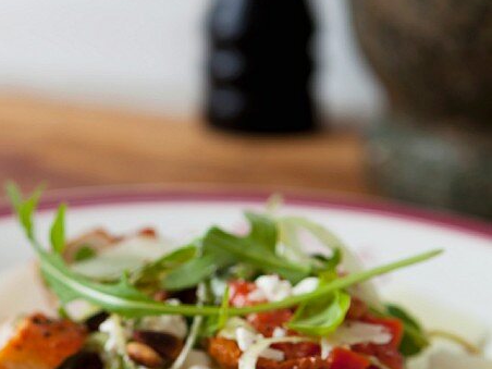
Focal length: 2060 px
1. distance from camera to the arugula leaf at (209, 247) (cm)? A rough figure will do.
It's roughly 60 centimetres from the lens.
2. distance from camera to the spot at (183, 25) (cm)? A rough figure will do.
It's roughly 115 centimetres from the lens.
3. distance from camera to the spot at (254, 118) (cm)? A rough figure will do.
It's roughly 101 centimetres from the lens.
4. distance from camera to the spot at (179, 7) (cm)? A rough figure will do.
It's roughly 114 centimetres from the lens.
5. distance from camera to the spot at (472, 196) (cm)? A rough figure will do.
It's roughly 89 centimetres from the lens.
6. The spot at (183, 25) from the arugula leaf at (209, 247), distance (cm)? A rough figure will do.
That's roughly 56 centimetres.
